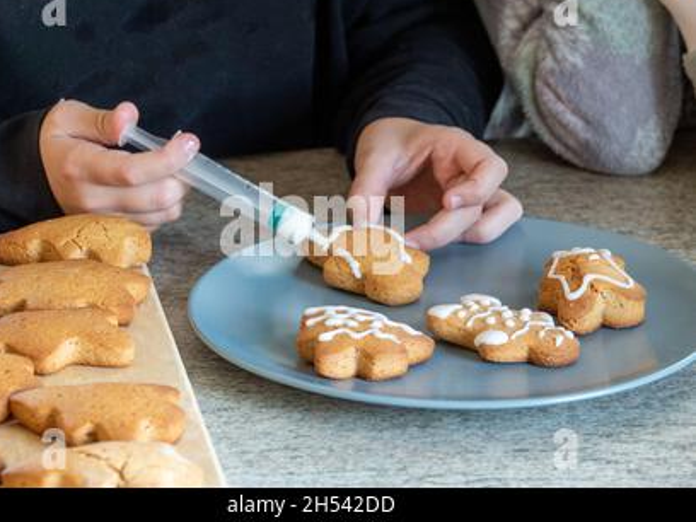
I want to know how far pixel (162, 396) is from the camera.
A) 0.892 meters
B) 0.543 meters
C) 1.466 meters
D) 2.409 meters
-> A
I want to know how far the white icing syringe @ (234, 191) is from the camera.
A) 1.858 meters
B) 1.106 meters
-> B
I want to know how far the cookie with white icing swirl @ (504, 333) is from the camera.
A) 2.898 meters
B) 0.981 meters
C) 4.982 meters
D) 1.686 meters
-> B
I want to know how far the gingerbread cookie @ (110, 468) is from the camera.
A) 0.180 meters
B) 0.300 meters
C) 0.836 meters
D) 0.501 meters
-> C
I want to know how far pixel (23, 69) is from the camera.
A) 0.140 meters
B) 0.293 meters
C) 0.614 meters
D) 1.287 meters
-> D
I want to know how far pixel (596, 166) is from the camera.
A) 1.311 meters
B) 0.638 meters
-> A
